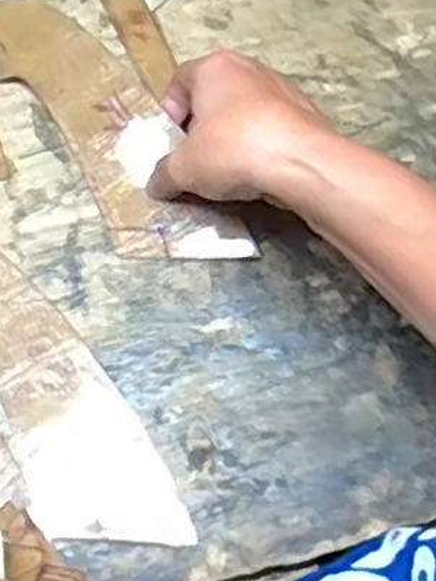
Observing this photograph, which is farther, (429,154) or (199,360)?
(429,154)

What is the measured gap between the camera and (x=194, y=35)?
50.4 centimetres

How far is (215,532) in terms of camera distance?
16.35 inches

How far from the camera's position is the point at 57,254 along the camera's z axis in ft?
1.48

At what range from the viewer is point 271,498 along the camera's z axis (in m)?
0.42

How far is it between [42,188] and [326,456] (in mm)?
200

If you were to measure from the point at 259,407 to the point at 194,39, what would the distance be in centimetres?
21.7

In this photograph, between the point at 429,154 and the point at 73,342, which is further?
the point at 429,154

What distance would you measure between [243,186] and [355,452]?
142 mm

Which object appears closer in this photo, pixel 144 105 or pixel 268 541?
pixel 268 541

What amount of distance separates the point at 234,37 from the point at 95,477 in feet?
0.87

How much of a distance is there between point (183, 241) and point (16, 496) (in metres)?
0.15

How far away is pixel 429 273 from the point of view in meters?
0.36

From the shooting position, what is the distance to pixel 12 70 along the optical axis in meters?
0.48

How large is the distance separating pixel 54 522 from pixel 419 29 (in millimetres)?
344

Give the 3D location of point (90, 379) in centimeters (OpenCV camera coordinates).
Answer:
(-6.4, 4.4, 43.3)

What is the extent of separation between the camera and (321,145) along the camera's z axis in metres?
0.37

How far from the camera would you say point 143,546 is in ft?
1.35

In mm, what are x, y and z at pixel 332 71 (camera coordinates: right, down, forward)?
(66, -128, 505)

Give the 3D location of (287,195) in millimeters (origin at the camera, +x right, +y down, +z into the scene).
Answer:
(29, -42, 379)

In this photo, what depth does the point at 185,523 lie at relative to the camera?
1.357 feet
